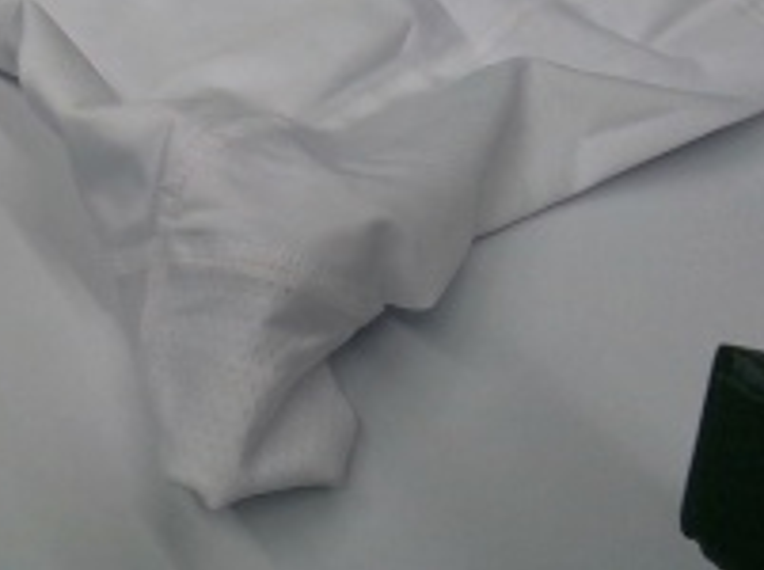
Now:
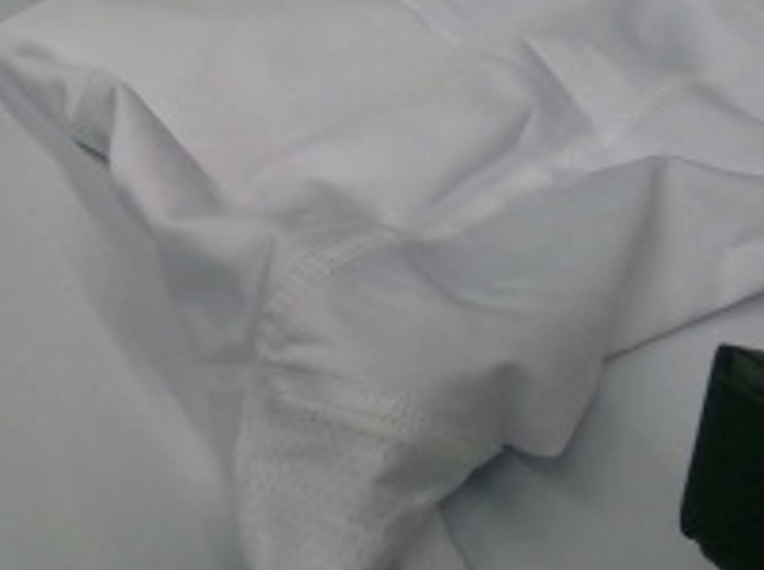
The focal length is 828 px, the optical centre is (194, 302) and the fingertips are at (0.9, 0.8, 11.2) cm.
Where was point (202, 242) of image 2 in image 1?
[105, 128]
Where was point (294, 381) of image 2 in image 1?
[192, 244]
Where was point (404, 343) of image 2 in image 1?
[290, 203]
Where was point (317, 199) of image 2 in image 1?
[214, 96]
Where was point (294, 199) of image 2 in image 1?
[192, 95]
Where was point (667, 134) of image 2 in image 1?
[531, 43]
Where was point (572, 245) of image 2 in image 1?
[442, 125]
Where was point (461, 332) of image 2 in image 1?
[342, 193]
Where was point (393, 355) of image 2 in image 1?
[280, 212]
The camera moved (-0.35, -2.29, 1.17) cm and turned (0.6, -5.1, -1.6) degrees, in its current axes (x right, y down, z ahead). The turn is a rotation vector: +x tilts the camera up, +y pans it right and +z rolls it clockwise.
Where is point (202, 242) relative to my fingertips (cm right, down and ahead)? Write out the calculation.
In image 1: (105, 128)
Lens distortion: small
Corrected for the turn = (105, 128) rotated by (-0.6, 5.1, 1.6) degrees = (184, 137)
Disparity in y = 137 − 242 = -105 px
Pixels from centre = 137 − 302 = -165 px
Depth = (focal length × move down − pixels from centre × move ahead) / disparity = (828 × (-2.29) − (-165) × 1.17) / (-105) = (-1896.12 − (-193.05)) / (-105) = -1703.07 / (-105) = 16.2 cm
Right of the camera = (x − centre x) × depth / focal length = (202 − 194) × 16.2 / 828 = 0.2 cm
Down from the camera = (y − centre y) × depth / focal length = (242 − 302) × 16.2 / 828 = -1.2 cm
From the fingertips = (right, down, depth) − fingertips = (0.2, -1.2, 16.2) − (0.9, 0.8, 11.2) = (-0.7, -2.0, 5.0) cm
Between the fingers? no
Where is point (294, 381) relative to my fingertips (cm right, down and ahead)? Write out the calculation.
In image 1: (192, 244)
Lens distortion: small
Corrected for the turn = (192, 244) rotated by (-0.6, 5.1, 1.6) degrees = (267, 254)
Disparity in y = 254 − 381 = -127 px
Pixels from centre = 254 − 302 = -48 px
Depth = (focal length × move down − pixels from centre × move ahead) / disparity = (828 × (-2.29) − (-48) × 1.17) / (-127) = (-1896.12 − (-56.16)) / (-127) = -1839.96 / (-127) = 14.5 cm
Right of the camera = (x − centre x) × depth / focal length = (294 − 194) × 14.5 / 828 = 1.8 cm
Down from the camera = (y − centre y) × depth / focal length = (381 − 302) × 14.5 / 828 = 1.4 cm
From the fingertips = (right, down, depth) − fingertips = (1.8, 1.4, 14.5) − (0.9, 0.8, 11.2) = (0.9, 0.6, 3.3) cm
Between the fingers? no
